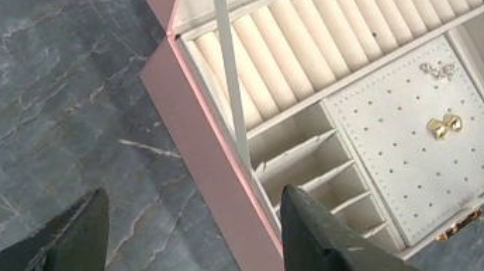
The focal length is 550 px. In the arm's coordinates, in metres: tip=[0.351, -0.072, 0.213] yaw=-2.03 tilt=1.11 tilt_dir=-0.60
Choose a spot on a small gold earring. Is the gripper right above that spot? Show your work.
Small gold earring: at (435, 127)
Going straight down, the gripper lands at: (108, 228)
Gap right in the image: about 0.185 m
Gap up in the image: about 0.058 m
Image right, in the arm's axes = (cos(yaw), sin(yaw)) = (cos(-2.03), sin(-2.03)) = (-0.443, -0.896)
Image up, in the arm's axes = (-sin(yaw), cos(yaw)) = (0.896, -0.443)
Move = gap right * image right + gap up * image up = 0.185 * (-0.443, -0.896) + 0.058 * (0.896, -0.443) = (-0.030, -0.191) m
Target = tip + move = (0.351, -0.072) + (-0.030, -0.191) = (0.321, -0.263) m
Distance to move = sqrt((-0.030)^2 + (-0.191)^2) = 0.193 m
Lined up (within 0.02 m)? 0.193 >= 0.02, so no
